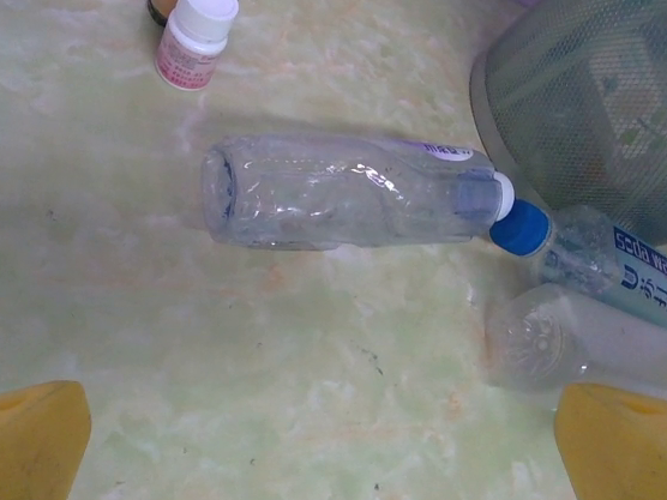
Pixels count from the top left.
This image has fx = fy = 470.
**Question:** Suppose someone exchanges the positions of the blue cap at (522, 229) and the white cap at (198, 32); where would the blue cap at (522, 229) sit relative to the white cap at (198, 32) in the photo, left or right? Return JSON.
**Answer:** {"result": "left"}

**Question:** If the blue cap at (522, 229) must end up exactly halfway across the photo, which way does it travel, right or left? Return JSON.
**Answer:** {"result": "left"}

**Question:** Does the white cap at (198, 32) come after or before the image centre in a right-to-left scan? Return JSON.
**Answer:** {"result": "after"}

